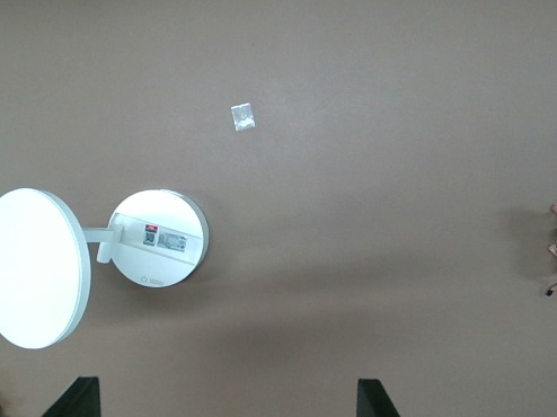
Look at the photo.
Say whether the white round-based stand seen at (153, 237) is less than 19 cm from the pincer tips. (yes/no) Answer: No
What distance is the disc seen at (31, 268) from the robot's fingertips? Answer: 0.216 m
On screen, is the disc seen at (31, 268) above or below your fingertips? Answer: Above
